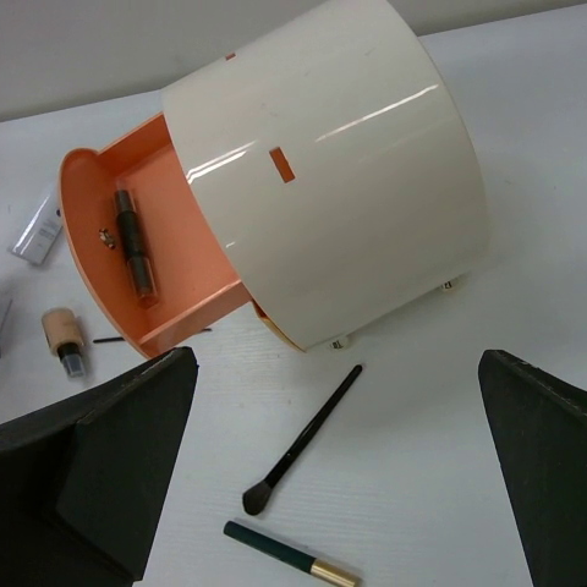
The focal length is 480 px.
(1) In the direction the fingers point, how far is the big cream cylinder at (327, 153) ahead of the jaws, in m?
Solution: Approximately 0.168 metres
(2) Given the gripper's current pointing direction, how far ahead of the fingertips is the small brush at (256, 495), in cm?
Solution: Approximately 6.8 centimetres
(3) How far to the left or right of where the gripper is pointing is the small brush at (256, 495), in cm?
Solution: Left by 7.4 centimetres
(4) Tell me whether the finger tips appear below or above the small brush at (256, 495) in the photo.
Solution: Above
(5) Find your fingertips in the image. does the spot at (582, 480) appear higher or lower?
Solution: Lower
